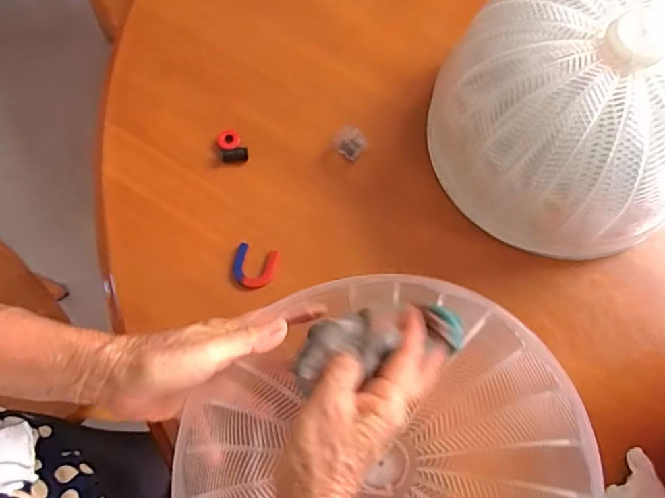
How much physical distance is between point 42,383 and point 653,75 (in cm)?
45.4

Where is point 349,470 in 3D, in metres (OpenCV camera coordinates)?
(0.009, 0.126, 0.304)

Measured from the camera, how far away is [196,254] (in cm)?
48.7

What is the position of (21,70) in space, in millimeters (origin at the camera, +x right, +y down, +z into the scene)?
(-876, -503, 1543)

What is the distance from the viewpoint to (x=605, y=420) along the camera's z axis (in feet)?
1.464

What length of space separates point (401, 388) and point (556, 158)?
207 millimetres

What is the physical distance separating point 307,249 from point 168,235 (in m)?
0.126

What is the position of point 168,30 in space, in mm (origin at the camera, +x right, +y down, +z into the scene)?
(-171, -227, 572)

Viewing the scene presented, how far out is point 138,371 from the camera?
1.037 ft

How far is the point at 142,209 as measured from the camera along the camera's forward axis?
49.6 centimetres

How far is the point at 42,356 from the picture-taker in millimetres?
313

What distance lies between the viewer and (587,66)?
391 mm

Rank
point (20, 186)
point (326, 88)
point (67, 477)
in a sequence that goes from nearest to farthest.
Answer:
point (67, 477)
point (326, 88)
point (20, 186)

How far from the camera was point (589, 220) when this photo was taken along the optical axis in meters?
0.422

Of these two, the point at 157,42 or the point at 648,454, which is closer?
the point at 648,454

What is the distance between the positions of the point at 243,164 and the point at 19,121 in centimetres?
133.9

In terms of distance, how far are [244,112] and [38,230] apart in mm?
1230

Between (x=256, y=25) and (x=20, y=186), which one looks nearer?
(x=256, y=25)

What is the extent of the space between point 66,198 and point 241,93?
1.213m

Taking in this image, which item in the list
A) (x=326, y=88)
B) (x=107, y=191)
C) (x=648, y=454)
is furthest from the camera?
(x=326, y=88)

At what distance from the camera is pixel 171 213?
1.638 feet

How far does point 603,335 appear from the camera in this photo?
479 millimetres

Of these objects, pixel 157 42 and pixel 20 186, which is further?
pixel 20 186
